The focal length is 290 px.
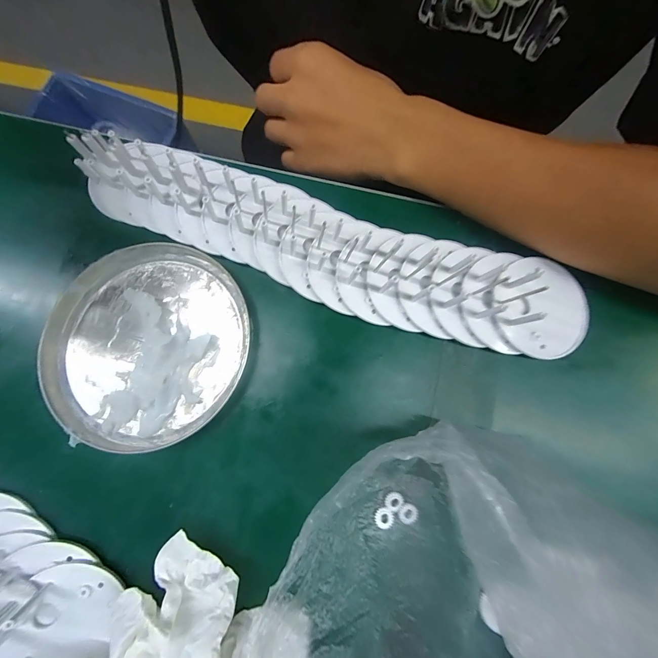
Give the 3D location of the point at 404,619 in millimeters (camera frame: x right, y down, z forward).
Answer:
(39, 151, 151)

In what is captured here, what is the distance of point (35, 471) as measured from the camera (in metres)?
0.175

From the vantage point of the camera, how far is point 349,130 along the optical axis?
19.2 centimetres

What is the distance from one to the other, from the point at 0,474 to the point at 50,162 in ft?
0.705

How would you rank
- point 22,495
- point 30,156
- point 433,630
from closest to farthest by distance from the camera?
point 433,630
point 22,495
point 30,156

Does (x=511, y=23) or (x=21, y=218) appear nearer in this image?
(x=511, y=23)

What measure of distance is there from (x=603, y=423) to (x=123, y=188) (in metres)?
0.504

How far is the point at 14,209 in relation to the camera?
0.670 ft

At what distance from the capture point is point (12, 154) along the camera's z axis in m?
0.197

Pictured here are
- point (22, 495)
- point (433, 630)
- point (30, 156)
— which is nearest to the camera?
point (433, 630)

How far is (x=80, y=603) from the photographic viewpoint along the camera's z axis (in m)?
0.148

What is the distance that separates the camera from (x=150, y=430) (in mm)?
175

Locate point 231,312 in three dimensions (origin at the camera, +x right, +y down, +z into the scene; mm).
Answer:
(-65, -11, 193)

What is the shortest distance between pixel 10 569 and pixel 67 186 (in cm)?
25.3

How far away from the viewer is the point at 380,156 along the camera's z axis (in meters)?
0.192

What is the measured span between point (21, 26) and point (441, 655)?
0.997 metres

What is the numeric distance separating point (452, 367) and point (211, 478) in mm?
161

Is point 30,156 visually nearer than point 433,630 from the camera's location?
No

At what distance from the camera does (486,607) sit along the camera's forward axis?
14.7 centimetres

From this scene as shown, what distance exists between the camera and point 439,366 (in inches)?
7.16

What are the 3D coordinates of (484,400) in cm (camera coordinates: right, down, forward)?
(9.3, 4.3, 17.5)

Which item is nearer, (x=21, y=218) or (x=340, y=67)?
(x=340, y=67)

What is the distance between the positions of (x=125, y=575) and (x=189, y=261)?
18.4 cm
